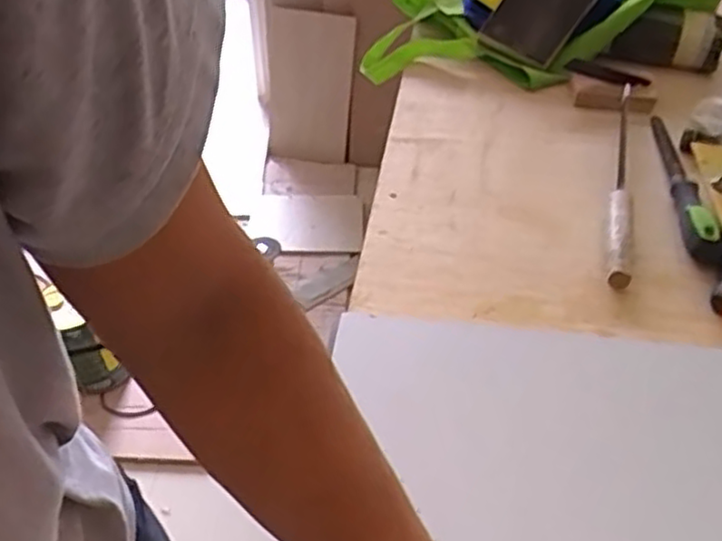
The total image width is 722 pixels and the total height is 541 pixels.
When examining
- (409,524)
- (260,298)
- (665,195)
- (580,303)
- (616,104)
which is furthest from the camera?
(616,104)

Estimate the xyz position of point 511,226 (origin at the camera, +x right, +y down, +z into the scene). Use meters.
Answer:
(0.141, -0.040, 0.697)

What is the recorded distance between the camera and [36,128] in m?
0.199

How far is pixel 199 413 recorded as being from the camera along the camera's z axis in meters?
0.305

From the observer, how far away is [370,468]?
331 millimetres

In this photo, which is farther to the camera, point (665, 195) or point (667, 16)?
point (667, 16)

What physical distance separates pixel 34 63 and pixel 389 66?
75.5 centimetres

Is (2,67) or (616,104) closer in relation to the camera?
(2,67)

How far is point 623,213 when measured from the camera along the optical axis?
0.677 metres

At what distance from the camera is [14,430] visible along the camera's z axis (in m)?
0.263

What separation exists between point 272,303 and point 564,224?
1.473 feet

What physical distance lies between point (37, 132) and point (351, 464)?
19.7 centimetres

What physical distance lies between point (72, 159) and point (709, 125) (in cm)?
74.6

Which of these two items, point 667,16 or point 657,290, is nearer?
point 657,290

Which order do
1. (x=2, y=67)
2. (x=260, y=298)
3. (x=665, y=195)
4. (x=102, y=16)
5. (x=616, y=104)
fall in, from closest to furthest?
(x=2, y=67), (x=102, y=16), (x=260, y=298), (x=665, y=195), (x=616, y=104)

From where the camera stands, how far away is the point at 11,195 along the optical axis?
21.5 centimetres

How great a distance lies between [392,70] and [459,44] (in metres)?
0.084

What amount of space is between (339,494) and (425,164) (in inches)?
19.61

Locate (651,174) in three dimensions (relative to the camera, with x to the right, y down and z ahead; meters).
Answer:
(0.289, -0.094, 0.750)

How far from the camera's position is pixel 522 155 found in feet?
2.567

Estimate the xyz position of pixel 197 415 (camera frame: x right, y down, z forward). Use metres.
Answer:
(-0.071, 0.063, 0.306)

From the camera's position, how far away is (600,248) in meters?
0.646

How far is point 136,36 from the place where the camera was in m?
0.219
